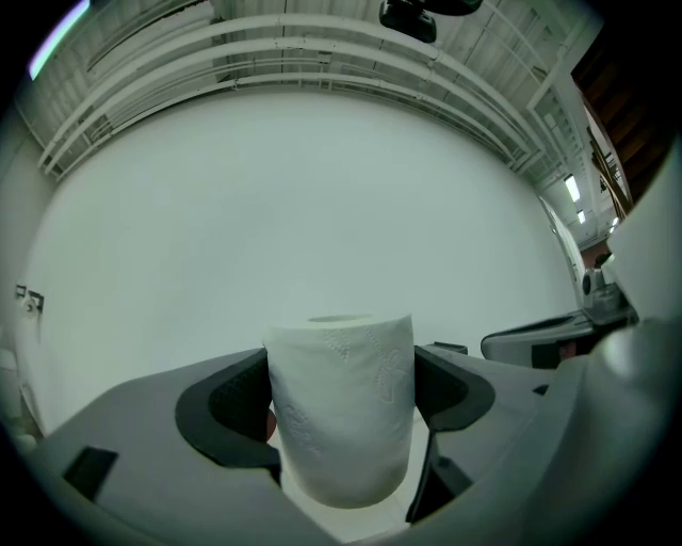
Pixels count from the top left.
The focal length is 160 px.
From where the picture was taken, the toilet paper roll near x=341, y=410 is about 67 millimeters away.
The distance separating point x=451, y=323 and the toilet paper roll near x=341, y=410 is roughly 395 millimeters.
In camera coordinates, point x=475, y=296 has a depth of 389 millimeters.
